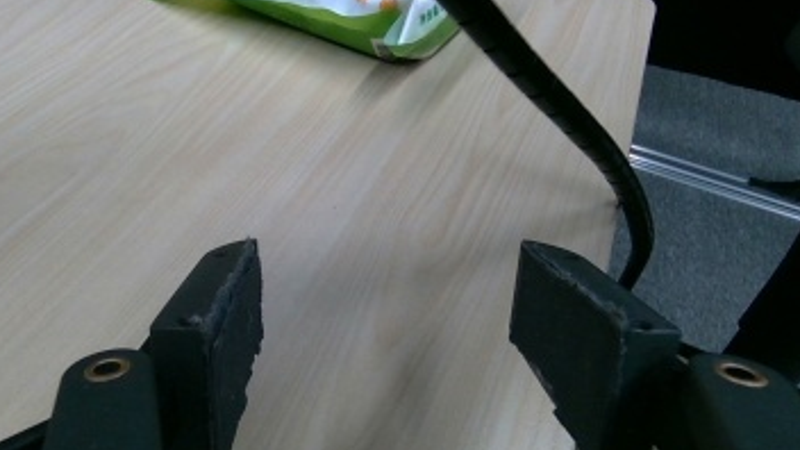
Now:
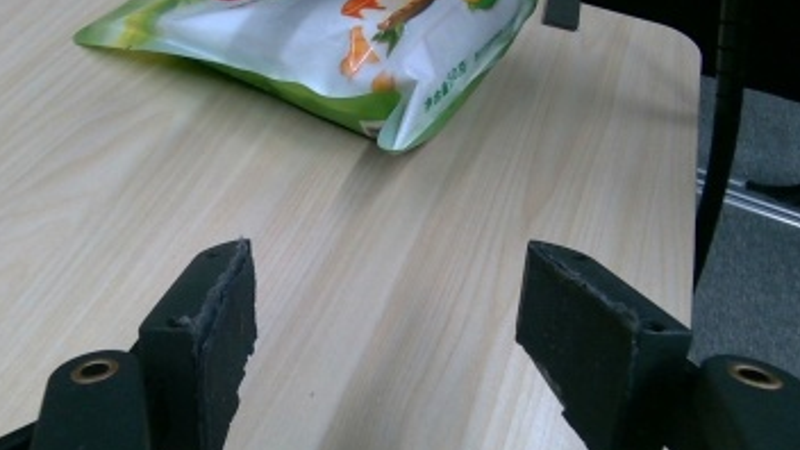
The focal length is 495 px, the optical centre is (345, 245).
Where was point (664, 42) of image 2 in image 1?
[624, 0]
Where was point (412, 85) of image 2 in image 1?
[409, 2]
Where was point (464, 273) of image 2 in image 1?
[449, 144]
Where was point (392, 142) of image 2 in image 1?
[393, 45]
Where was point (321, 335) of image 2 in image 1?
[339, 177]
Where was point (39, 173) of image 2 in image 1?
[126, 79]
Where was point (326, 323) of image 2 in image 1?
[343, 170]
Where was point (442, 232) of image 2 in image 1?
[432, 119]
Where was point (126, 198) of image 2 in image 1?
[192, 95]
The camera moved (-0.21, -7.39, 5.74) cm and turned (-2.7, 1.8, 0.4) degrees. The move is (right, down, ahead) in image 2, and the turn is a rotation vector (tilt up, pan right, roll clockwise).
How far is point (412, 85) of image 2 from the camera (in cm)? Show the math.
In image 1: (409, 2)
Lens distortion: small
Without the rotation = (409, 2) rotated by (2.7, -1.8, -0.4) degrees = (393, -27)
Disparity in y = -27 - 85 = -112 px
Pixels from centre = -27 - 245 = -272 px
Depth = (focal length * move down - pixels from centre * move ahead) / disparity = (495 * (-7.39) - (-272) * 5.74) / (-112) = (-3658.05 - (-1561.28)) / (-112) = -2096.77 / (-112) = 18.7 cm
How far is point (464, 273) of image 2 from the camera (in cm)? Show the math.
In image 1: (449, 144)
Lens distortion: small
Without the rotation = (449, 144) rotated by (2.7, -1.8, -0.4) degrees = (433, 119)
Disparity in y = 119 - 273 = -154 px
Pixels from centre = 119 - 245 = -126 px
Depth = (focal length * move down - pixels from centre * move ahead) / disparity = (495 * (-7.39) - (-126) * 5.74) / (-154) = (-3658.05 - (-723.24)) / (-154) = -2934.81 / (-154) = 19.1 cm
